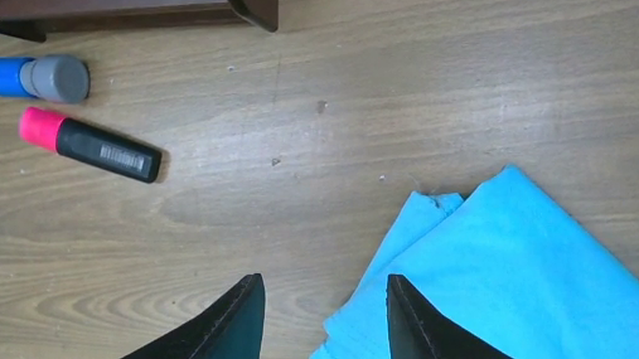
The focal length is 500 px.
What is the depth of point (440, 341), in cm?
9.2
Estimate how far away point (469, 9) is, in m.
0.286
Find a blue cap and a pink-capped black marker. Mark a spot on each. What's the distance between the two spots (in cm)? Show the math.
Blue cap: pixel (3, 72), depth ≈ 33.3 cm
Pink-capped black marker: pixel (51, 130), depth ≈ 34.1 cm
Gap in the image plane ≈ 4.8 cm
Depth gap = 34.1 − 33.3 = 0.8 cm
Distance = √(gap in the image plane² + depth gap²) = √(4.8² + 0.8²) = 4.9 cm
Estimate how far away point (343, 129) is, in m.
0.311
